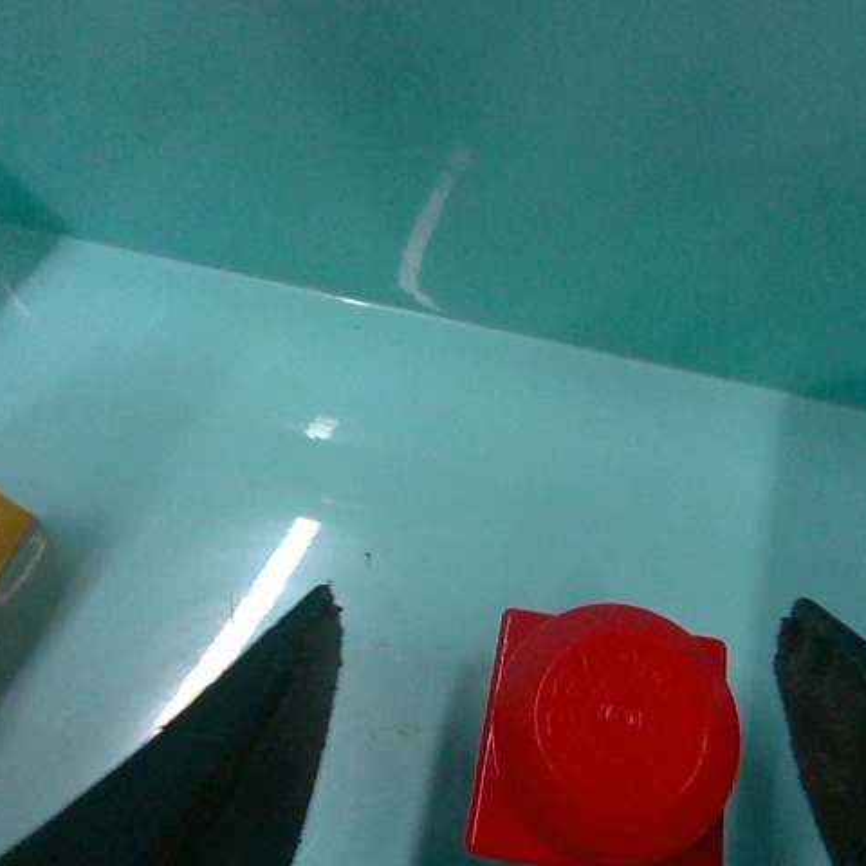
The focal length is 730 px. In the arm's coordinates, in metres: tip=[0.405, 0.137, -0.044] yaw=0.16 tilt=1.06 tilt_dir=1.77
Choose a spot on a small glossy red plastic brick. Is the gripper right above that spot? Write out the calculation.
Small glossy red plastic brick: pixel (607, 740)
Spot straight below the gripper: (552, 616)
Gap right in the image ≈ 0.005 m
Gap up in the image ≈ -0.019 m
Image right, in the arm's axes = (cos(yaw), sin(yaw)) = (cos(0.16), sin(0.16)) = (0.987, 0.159)
Image up, in the arm's axes = (-sin(yaw), cos(yaw)) = (-0.159, 0.987)
Move = gap right × image right + gap up × image up = 0.005 × (0.987, 0.159) + (-0.019) × (-0.159, 0.987) = (0.008, -0.018) m
Target = tip + move = (0.405, 0.137) + (0.008, -0.018) = (0.413, 0.119) m
Length of the move = √(0.008² + (-0.018)²) = 0.01970 m
Lined up (within 0.02 m)? 0.01970 < 0.02, so yes
